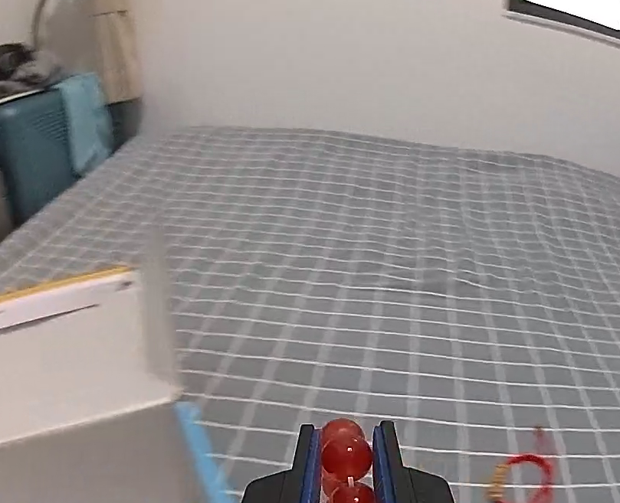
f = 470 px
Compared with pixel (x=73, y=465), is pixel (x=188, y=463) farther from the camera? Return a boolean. true
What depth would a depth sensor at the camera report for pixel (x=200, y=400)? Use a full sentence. From the viewpoint of this photo, pixel (x=200, y=400) is 44.3 cm away.
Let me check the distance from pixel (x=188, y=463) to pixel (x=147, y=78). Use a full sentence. The vector from pixel (x=188, y=463) to pixel (x=147, y=78) has a length of 121.6 cm.
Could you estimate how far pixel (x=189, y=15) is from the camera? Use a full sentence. Along the camera's viewing axis, pixel (x=189, y=15) is 115.1 cm out.
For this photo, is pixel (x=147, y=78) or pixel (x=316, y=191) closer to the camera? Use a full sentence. Comparing pixel (x=147, y=78) and pixel (x=316, y=191), the smaller distance from the camera belongs to pixel (x=316, y=191).
